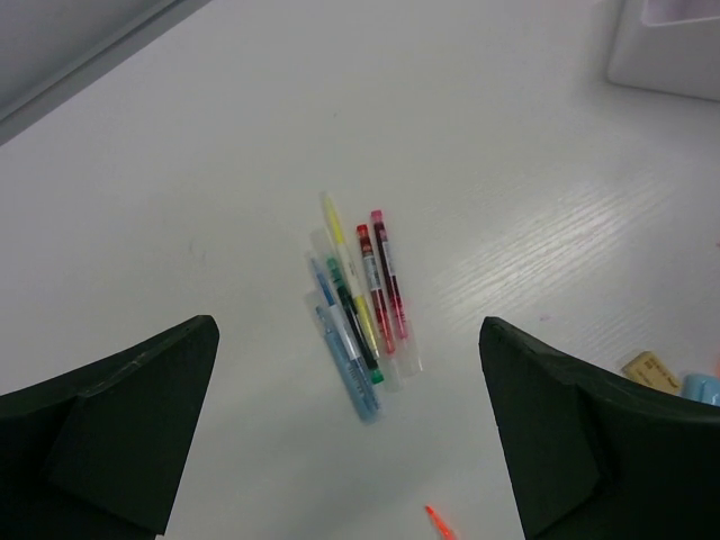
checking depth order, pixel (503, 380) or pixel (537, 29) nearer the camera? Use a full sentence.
Between pixel (503, 380) and pixel (537, 29), the one that comes first in depth is pixel (503, 380).
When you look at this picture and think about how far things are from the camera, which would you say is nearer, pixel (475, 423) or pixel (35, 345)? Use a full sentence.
In the comparison between pixel (475, 423) and pixel (35, 345), the closer to the camera is pixel (475, 423).
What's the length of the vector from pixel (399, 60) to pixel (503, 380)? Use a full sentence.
A string stretched from pixel (399, 60) to pixel (503, 380) would measure 14 in.
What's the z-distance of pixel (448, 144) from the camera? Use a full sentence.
Seen from the camera, pixel (448, 144) lies at a depth of 15 in.
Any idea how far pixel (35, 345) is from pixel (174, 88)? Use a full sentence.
A straight line from pixel (35, 345) to pixel (174, 88) would be 11 in long.
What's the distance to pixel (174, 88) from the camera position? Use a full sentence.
Looking through the camera, pixel (174, 88) is about 17 in away.
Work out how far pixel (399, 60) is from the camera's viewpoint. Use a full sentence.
From where the picture was taken, pixel (399, 60) is about 16 in away.
